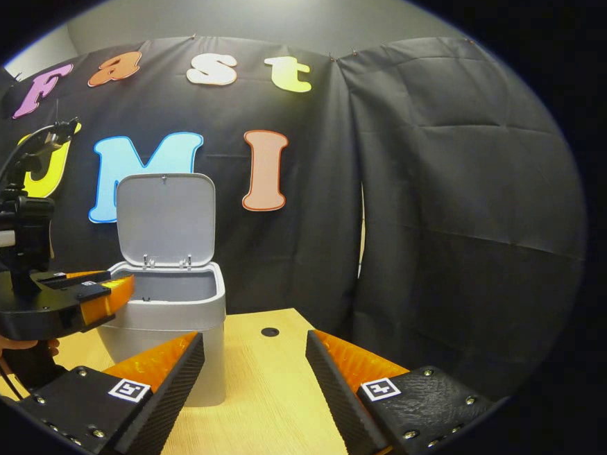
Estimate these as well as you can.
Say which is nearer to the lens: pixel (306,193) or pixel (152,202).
Pixel (152,202)
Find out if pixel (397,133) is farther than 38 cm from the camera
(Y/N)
Y
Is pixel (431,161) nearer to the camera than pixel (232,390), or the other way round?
Pixel (232,390)
